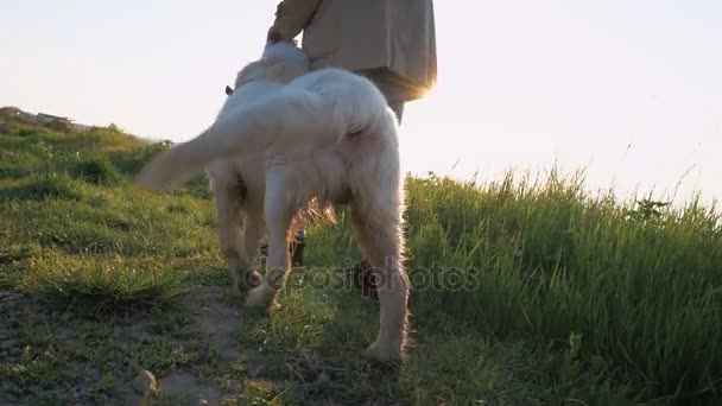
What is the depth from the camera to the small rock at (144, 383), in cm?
246.7
